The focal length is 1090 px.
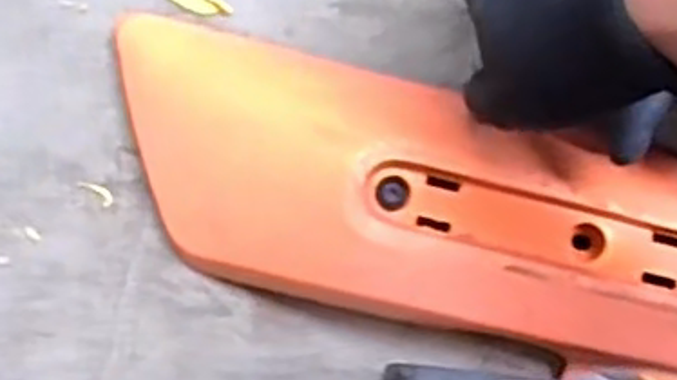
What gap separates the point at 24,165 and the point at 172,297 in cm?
9.0

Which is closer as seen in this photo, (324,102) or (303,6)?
(324,102)

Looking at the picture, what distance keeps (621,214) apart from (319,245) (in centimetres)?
12.3

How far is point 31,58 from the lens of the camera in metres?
0.494

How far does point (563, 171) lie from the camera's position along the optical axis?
1.468 ft

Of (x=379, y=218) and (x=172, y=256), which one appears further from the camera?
(x=172, y=256)

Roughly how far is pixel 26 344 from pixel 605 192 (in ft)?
0.828

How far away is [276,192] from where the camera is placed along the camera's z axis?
0.459 meters

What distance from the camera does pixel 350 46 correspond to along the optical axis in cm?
50.5

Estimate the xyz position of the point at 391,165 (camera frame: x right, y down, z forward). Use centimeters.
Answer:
(2.1, -1.0, 43.8)

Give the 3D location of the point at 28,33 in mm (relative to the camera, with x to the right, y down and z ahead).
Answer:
(-142, -72, 496)

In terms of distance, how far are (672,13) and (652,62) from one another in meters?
0.015

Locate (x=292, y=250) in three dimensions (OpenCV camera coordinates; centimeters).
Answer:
(-1.9, 2.5, 45.9)

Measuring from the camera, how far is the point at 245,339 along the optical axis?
0.474 m

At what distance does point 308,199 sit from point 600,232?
0.119 meters

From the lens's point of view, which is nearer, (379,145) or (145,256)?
(379,145)

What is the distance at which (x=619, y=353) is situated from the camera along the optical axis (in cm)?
44.7

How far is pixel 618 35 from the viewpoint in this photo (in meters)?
0.317

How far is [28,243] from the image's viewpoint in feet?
1.569

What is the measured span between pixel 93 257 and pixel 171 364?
5.8 cm

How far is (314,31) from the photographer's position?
1.653ft
